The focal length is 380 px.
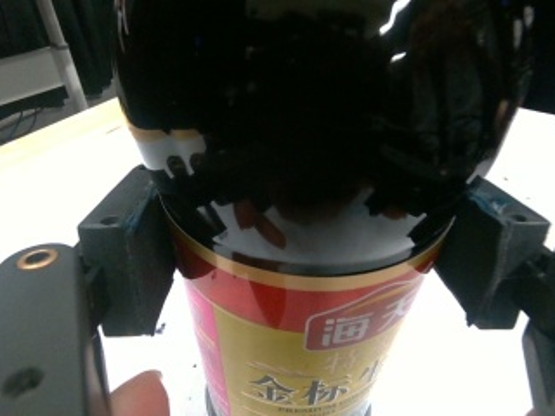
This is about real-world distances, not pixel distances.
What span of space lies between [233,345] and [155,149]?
0.05 meters

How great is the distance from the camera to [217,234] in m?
0.07

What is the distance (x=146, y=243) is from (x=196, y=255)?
1.2 cm

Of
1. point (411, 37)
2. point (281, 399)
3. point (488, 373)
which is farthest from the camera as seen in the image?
point (488, 373)

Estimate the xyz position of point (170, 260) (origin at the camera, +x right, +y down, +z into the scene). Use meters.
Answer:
(-0.027, 0.013, 0.095)

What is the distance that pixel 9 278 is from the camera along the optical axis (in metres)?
0.07

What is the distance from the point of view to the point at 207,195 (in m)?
0.07

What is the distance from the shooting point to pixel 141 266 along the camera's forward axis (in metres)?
0.08

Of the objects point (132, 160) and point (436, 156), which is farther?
point (132, 160)

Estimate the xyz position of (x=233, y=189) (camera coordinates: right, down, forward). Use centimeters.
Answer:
(-0.7, -0.3, 6.3)

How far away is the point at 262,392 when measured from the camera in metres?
0.10

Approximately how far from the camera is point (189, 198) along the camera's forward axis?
0.07 m

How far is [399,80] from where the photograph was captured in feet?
0.17

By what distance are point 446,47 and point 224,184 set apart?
1.53 inches

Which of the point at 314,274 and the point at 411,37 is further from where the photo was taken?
the point at 314,274

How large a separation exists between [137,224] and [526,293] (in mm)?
83

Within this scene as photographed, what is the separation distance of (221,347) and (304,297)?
0.03 m

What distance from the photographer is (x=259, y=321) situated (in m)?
0.08

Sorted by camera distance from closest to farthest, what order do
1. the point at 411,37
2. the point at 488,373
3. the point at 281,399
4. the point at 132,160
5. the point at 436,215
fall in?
the point at 411,37, the point at 436,215, the point at 281,399, the point at 488,373, the point at 132,160

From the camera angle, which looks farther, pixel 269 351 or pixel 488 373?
pixel 488 373

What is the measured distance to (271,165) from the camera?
59 mm

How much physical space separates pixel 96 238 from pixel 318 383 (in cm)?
6.4

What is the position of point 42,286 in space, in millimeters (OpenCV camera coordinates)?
(-41, 14, 65)
